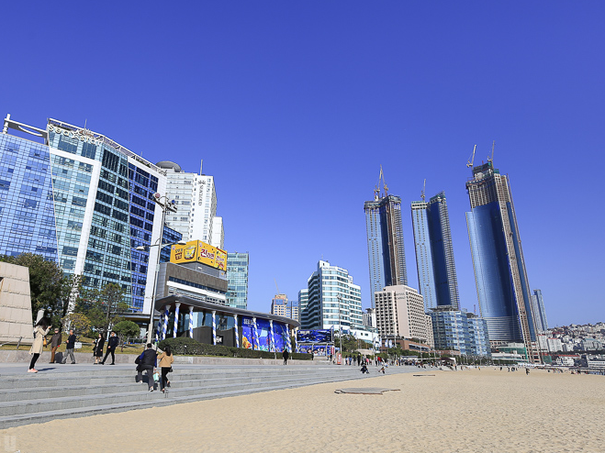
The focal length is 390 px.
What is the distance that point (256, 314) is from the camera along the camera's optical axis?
5354 cm

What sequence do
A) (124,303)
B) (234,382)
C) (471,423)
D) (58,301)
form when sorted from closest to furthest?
1. (471,423)
2. (234,382)
3. (58,301)
4. (124,303)

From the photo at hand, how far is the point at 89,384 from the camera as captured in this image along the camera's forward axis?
42.5 feet

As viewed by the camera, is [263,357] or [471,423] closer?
[471,423]

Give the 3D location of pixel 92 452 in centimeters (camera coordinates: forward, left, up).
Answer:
(748, 425, -457)

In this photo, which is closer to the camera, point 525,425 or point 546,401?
point 525,425

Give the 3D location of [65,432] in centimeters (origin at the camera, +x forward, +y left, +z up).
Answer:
(884, 569, -495)

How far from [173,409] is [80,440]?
5440mm

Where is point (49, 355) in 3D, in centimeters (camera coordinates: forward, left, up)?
(1929, 1340, -684)

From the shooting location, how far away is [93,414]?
11087mm

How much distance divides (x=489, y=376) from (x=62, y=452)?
227 ft

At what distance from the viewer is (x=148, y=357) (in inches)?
560

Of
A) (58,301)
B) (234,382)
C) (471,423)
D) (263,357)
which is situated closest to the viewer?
(471,423)

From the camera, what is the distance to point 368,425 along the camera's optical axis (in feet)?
39.5

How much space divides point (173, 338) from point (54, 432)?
2771cm

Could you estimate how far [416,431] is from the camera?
11245 mm

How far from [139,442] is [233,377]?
44.0 ft

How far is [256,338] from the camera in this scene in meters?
54.4

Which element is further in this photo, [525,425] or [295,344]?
[295,344]

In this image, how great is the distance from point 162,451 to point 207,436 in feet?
5.66

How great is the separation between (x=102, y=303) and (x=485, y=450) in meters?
63.7

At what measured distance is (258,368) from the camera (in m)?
28.2

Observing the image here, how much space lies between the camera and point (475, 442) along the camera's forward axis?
10116 mm
